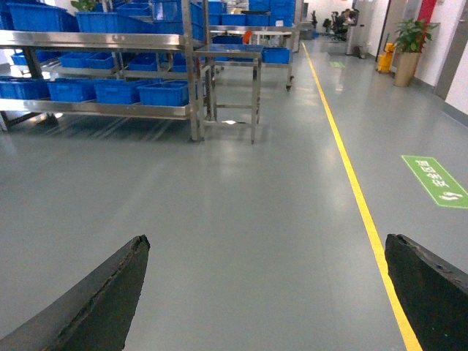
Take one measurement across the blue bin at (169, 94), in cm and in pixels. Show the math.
Real span ~ 39.7 cm
Edges: (140, 94), (188, 94)
Apparent span = 188 - 140 = 48 px
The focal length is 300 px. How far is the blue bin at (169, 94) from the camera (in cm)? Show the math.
Depth = focal length * real span / apparent span = 300 * 39.7 / 48 = 248.1 cm
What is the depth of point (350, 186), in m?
2.054
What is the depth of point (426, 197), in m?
1.941
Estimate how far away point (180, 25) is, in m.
2.541
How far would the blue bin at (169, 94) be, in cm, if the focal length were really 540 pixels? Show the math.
Depth = focal length * real span / apparent span = 540 * 39.7 / 48 = 446.6 cm
